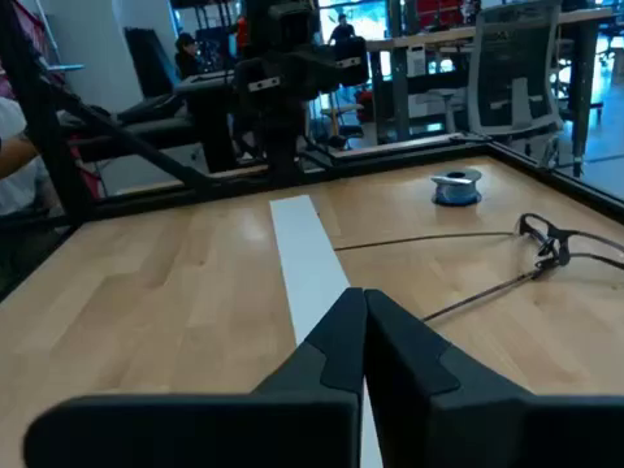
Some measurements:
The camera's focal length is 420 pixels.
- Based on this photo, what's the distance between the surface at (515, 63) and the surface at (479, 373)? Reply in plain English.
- About 2.7 m apart.
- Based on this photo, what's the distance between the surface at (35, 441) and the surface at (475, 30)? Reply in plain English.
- About 2.7 m apart.
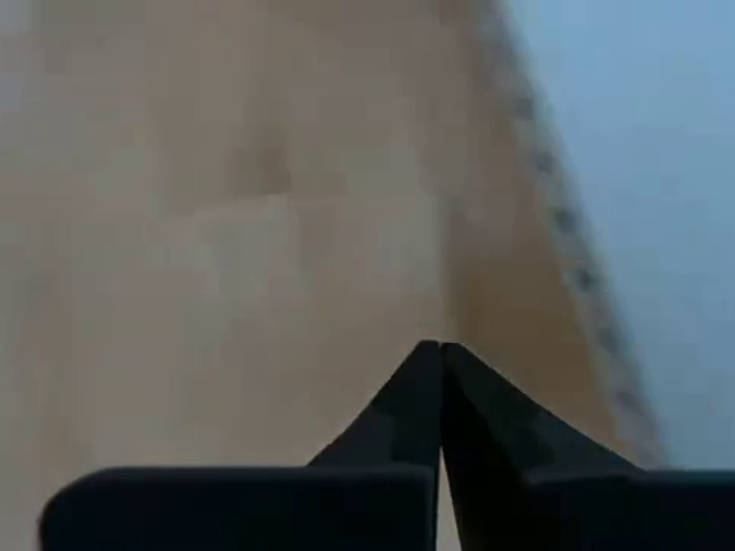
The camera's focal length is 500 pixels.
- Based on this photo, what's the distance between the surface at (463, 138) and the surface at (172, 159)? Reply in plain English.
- About 0.1 m apart.
